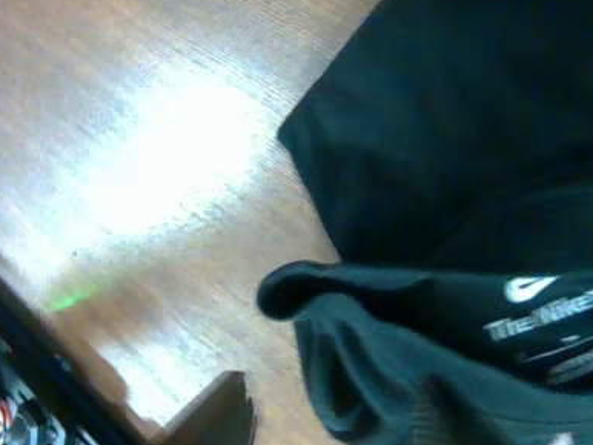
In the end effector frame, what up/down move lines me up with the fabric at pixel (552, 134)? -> Up 32 mm
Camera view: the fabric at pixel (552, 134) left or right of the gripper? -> Right
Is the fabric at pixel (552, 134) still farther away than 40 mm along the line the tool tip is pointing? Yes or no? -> Yes
